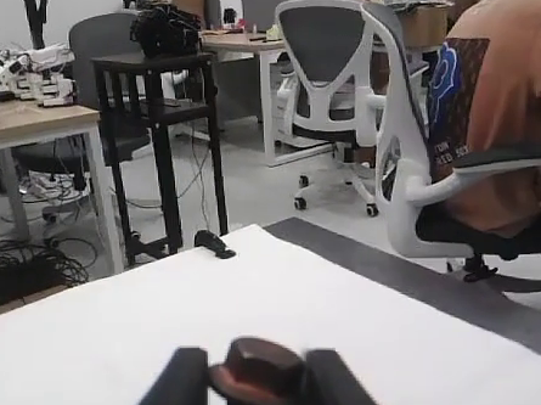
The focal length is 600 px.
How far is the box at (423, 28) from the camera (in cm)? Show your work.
Physical span ≈ 18.0 cm
Endpoints: (422, 5), (424, 46)
Span in the image = √((424 − 422)² + (46 − 5)²) = 41 px
Distance from the camera = focal length × physical span / span in the image = 600 × 18.0 / 41 = 263.4 cm
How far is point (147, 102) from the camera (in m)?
2.08
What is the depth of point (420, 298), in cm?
60.9
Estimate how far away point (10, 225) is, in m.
2.90
